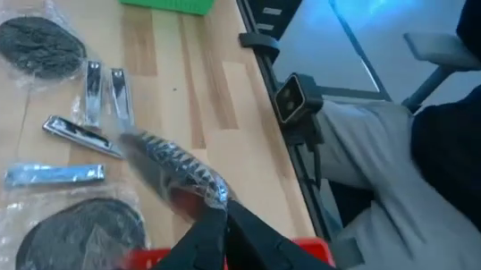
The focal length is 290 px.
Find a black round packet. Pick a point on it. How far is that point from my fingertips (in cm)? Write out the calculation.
Where the fingertips would meet: pixel (228, 214), depth ≈ 11.0 cm
Black round packet: pixel (39, 47), depth ≈ 31.8 cm
Ahead = object depth - fingertip depth = 31.8 - 11.0 = 20.8 cm
Right of the fingertips ≈ -18.9 cm
Down from the fingertips ≈ -14.7 cm
Distance = √(ahead² + right² + down²) = √(20.8² + (-18.9)² + (-14.7)²) = 31.7 cm
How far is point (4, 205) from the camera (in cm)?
23.2
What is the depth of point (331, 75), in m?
1.877
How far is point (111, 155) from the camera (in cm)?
27.4
